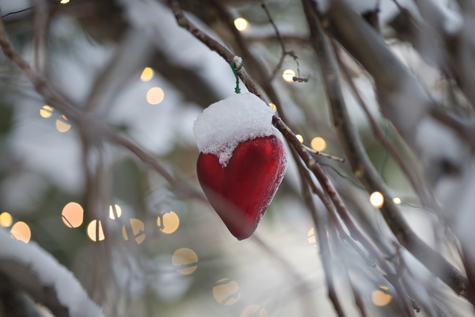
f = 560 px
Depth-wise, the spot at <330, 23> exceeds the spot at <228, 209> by 5.2 inches.
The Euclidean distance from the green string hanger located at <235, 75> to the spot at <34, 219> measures 17.6 inches.
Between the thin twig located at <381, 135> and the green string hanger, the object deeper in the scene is the thin twig.
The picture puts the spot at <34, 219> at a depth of 26.9 inches.
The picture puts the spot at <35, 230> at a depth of 26.4 inches.
